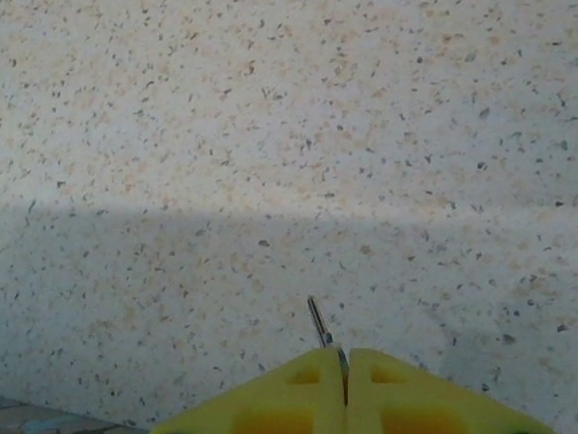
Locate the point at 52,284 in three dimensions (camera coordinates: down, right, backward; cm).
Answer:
(2.9, -10.2, -23.9)

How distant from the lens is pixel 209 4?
0.754 feet

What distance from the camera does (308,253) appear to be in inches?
7.45

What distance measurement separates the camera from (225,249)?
20.5cm

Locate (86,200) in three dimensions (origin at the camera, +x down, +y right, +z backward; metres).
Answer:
(-0.008, -0.089, -0.240)

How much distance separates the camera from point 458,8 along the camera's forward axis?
7.07 inches

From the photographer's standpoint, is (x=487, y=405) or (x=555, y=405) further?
(x=555, y=405)

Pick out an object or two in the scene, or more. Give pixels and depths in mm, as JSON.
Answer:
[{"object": "key", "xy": [321, 327], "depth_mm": 182}]

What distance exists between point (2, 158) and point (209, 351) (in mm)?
153

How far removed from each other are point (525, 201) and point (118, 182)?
16.6 centimetres

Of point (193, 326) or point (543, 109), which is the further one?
point (193, 326)

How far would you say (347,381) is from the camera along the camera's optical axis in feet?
0.259

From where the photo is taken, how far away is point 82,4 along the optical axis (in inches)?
10.45

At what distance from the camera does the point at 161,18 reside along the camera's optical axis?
0.241m

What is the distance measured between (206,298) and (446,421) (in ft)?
0.469

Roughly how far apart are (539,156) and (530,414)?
7.8 centimetres

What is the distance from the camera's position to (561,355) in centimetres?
14.9

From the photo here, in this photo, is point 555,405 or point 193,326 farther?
point 193,326
